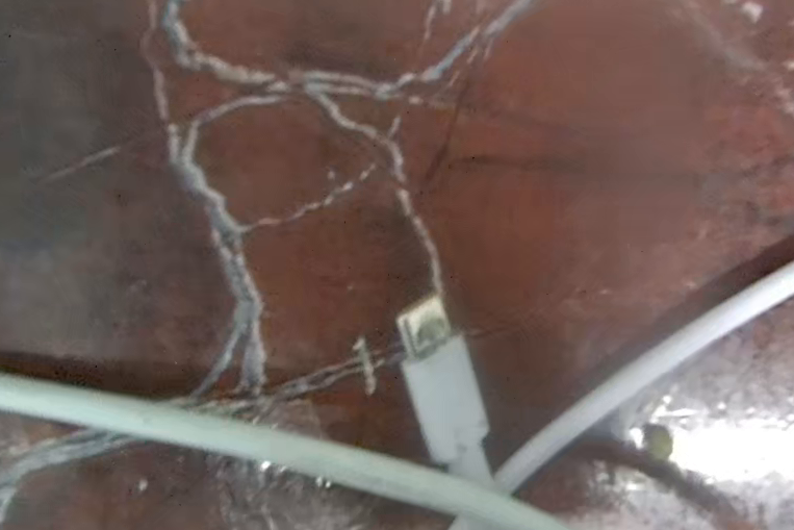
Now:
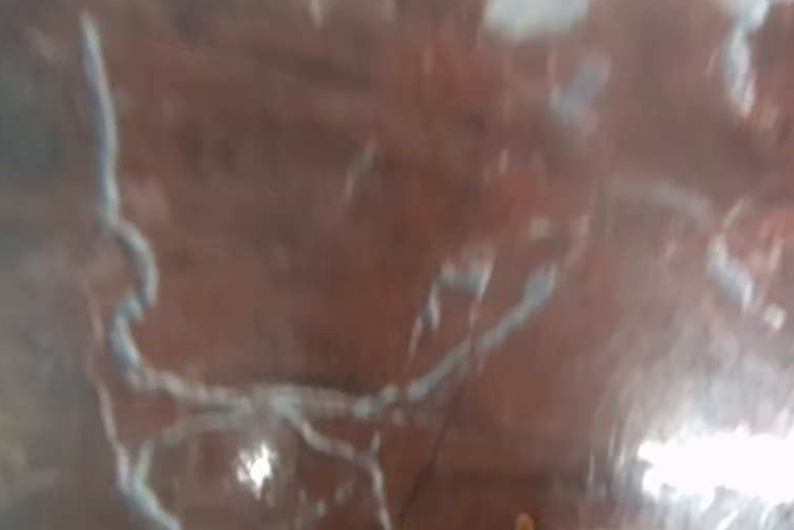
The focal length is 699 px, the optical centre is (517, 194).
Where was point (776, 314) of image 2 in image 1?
[754, 7]
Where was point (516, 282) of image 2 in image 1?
out of view
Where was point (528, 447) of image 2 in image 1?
[531, 131]
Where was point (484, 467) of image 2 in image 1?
[492, 149]
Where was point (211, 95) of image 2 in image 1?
out of view
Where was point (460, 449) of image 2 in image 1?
[471, 132]
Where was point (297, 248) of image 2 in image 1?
out of view
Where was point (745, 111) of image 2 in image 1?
out of view
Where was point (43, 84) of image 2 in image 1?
out of view
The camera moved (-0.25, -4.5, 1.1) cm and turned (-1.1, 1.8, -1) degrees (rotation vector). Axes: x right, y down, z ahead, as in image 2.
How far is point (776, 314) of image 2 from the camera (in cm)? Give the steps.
Match in image 1: (754, 7)
Lens distortion: small, but non-square pixels can throw off triangulation
Depth by eye ≈ 9.9 cm
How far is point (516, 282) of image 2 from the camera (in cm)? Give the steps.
Match in image 1: out of view, so can't triangulate
Depth by eye ≈ 9.5 cm
